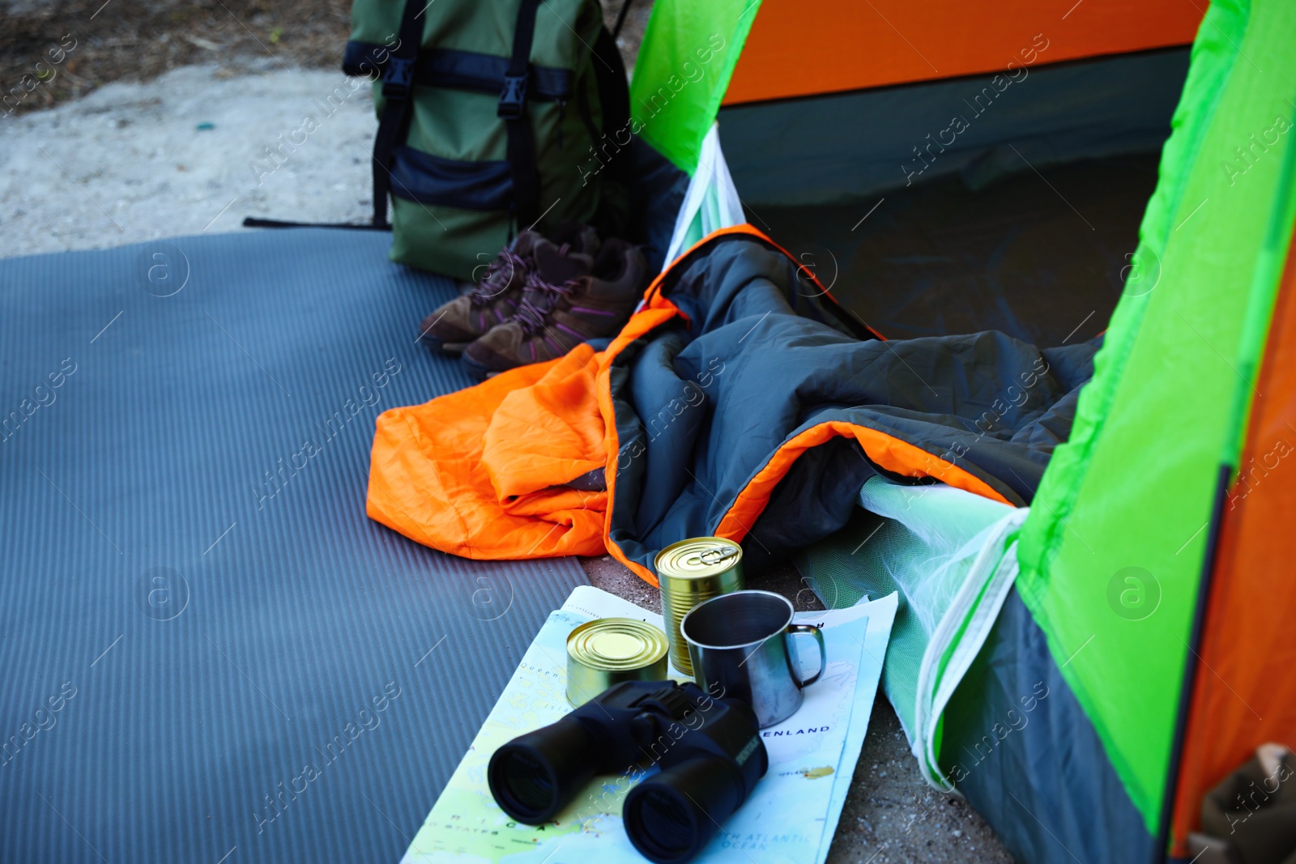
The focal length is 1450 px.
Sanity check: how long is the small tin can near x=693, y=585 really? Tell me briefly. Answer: 0.11 metres or so.
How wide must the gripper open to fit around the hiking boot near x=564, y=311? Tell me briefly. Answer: Best guess: 0.12 metres.
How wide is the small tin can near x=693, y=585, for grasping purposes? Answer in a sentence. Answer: My estimate is 0.08 metres.
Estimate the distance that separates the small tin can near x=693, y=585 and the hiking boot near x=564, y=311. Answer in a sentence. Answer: The distance is about 0.66 metres.
